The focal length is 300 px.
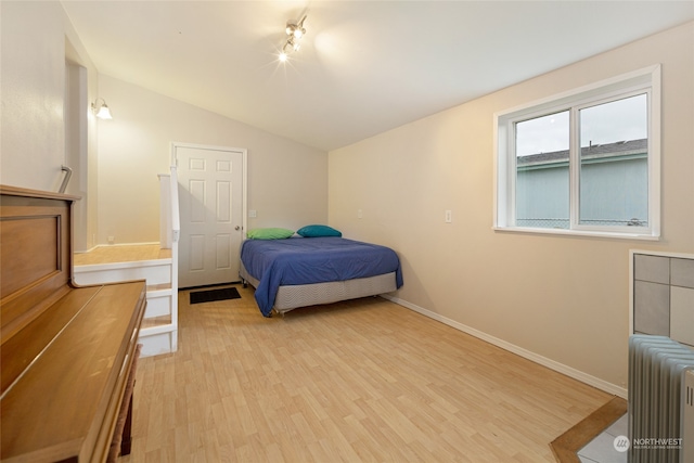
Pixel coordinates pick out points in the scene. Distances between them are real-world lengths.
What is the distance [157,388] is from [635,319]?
295 cm

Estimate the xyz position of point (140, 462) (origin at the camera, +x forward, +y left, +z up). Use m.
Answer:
(1.34, 0.92, -1.03)

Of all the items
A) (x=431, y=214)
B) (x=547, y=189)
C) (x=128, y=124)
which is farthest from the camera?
(x=128, y=124)

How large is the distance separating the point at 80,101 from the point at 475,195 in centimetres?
404

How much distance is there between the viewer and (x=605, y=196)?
2057mm

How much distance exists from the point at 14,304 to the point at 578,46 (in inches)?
115

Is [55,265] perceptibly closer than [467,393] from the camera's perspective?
Yes

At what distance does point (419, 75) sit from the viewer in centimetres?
250

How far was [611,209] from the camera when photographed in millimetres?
2031

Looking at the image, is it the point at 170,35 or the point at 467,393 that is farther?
the point at 170,35

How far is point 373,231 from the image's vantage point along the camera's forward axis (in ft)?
13.5

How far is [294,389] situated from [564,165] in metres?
2.53

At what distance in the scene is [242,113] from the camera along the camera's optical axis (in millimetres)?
4238

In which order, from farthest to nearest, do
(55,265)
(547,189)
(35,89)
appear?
(547,189) > (35,89) > (55,265)

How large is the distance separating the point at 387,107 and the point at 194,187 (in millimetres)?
2957

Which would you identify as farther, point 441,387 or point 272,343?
point 272,343

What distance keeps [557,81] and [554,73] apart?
0.23 feet

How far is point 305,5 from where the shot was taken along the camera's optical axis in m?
1.98

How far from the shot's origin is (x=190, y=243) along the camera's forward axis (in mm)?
4336

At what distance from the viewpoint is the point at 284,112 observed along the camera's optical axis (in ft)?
12.8

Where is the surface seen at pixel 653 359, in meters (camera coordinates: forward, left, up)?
(1.22, -1.24, -0.52)

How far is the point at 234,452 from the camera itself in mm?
1413

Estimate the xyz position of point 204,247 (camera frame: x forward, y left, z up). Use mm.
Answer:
(4441, 2109, -241)
